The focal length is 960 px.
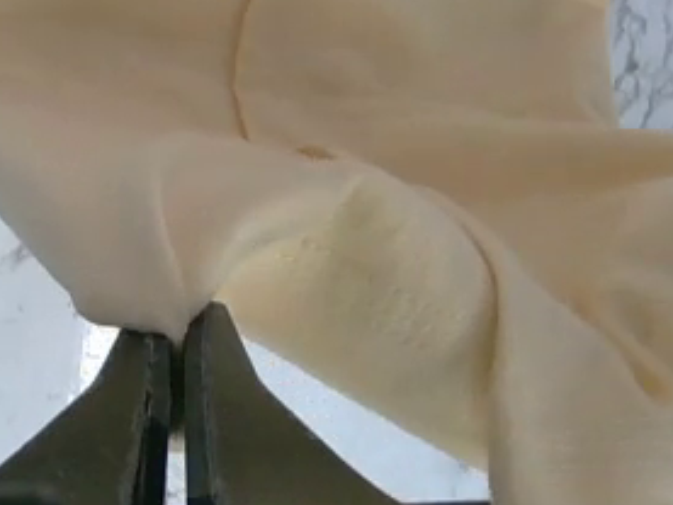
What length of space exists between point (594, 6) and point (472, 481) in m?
0.189

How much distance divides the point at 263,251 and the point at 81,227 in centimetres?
2.8

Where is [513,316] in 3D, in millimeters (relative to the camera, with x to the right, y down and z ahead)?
(31, 11, 177)

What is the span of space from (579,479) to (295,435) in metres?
0.091

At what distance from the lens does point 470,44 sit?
1.057 feet

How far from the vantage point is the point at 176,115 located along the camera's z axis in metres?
0.277

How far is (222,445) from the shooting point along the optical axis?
0.295ft

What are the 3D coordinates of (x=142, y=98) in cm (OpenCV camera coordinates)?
(-5.7, -4.5, 27.3)

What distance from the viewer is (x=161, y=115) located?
0.274 m

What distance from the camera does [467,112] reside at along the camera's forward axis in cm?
31.3

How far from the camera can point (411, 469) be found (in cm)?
38.3

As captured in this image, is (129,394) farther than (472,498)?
No

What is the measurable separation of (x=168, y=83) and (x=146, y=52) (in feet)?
0.038

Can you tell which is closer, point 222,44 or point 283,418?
point 283,418

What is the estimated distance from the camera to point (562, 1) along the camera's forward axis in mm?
332

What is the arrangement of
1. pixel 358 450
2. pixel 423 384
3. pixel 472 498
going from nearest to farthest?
pixel 423 384
pixel 358 450
pixel 472 498

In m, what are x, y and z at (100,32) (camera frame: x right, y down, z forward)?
(-0.069, -0.065, 0.272)

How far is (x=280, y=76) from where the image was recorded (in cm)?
29.4

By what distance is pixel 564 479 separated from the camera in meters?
0.170

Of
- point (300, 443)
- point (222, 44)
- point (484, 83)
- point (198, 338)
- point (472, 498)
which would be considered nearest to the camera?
point (300, 443)
